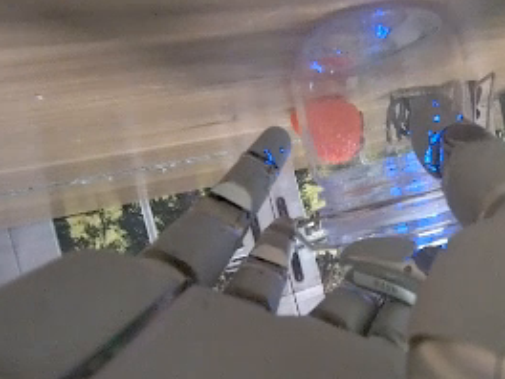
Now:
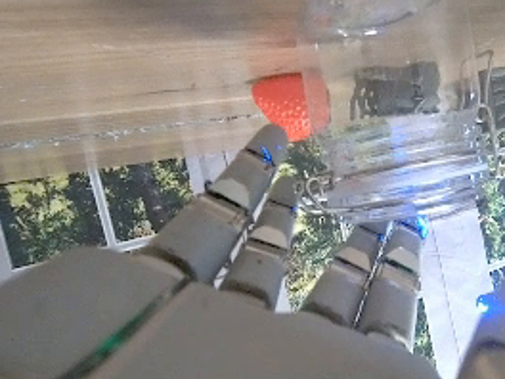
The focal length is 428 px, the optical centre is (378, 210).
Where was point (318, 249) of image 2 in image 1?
hidden
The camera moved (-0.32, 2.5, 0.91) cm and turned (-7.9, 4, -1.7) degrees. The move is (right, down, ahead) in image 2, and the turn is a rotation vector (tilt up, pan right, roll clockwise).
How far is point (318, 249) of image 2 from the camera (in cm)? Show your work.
Same point in image 1: hidden, so can't triangulate
Estimated depth ≈ 69.8 cm
